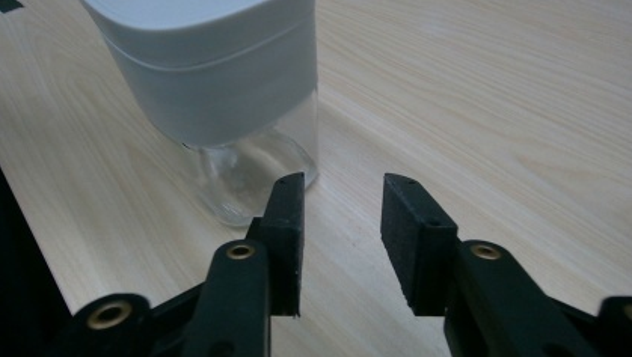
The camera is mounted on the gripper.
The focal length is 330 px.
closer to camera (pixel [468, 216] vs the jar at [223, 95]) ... the jar at [223, 95]
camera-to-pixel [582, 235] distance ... 0.175 m
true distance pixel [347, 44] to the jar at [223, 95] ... 0.211 m
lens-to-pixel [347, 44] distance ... 0.291 m
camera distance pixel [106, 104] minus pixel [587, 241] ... 0.073 m
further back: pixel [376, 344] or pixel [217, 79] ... pixel [376, 344]
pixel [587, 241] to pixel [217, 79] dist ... 0.199 m
